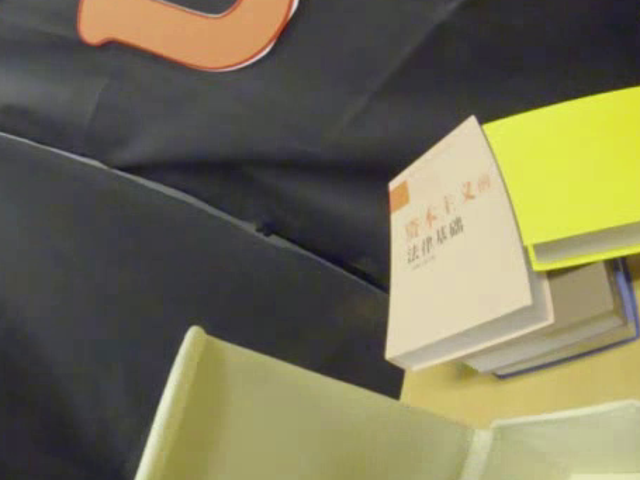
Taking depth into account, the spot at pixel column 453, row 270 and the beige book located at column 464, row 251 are 2.5 centimetres apart.
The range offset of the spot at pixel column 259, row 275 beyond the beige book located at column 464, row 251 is 40.4 centimetres.
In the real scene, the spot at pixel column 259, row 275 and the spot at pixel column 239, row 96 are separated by 37.5 centimetres, point to point.
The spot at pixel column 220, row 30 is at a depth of 57.9 centimetres.
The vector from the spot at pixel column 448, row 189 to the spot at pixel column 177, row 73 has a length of 43.4 centimetres.
